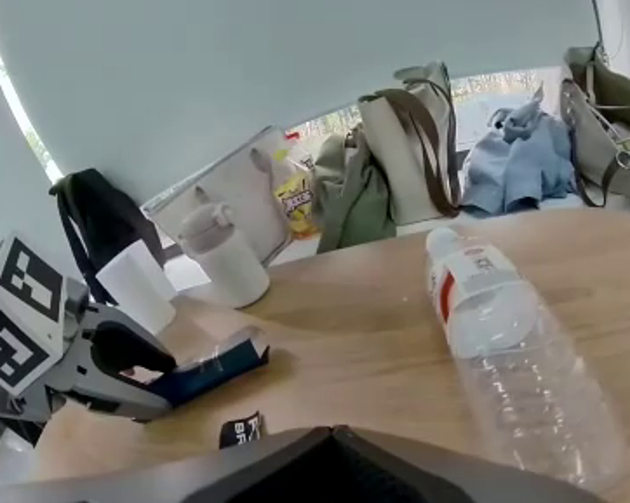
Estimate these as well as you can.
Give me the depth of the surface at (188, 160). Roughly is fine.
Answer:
That's 73cm.
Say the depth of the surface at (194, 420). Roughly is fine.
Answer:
Maybe 21cm.
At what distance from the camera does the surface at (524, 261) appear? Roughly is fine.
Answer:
Around 21cm.
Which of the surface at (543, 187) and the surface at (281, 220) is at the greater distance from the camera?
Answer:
The surface at (281, 220) is further away.
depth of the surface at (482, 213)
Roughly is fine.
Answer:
Depth: 42cm.
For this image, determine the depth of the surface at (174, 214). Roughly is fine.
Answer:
About 47cm.
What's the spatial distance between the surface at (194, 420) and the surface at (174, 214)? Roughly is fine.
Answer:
38cm or so.
